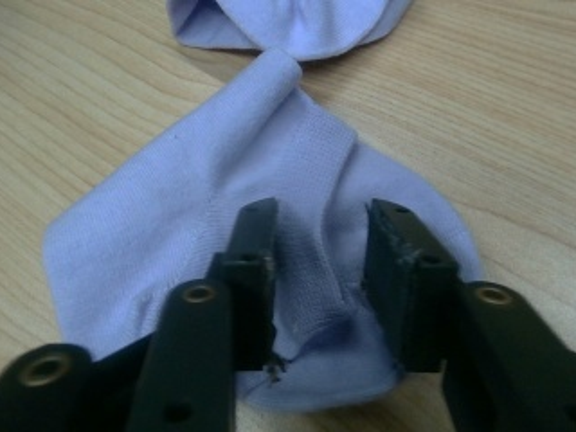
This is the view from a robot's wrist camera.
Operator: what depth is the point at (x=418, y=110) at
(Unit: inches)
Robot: The point at (x=418, y=110) sits about 5.2 inches away.
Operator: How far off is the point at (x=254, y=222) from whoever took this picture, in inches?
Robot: Its depth is about 3.5 inches.
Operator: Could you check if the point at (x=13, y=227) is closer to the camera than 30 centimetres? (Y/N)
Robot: Y
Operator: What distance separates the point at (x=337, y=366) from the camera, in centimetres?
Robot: Maybe 8.9 centimetres.
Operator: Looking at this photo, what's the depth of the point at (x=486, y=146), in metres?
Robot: The point at (x=486, y=146) sits about 0.124 metres away.
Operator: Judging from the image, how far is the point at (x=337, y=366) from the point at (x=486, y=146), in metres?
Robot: ~0.084 metres
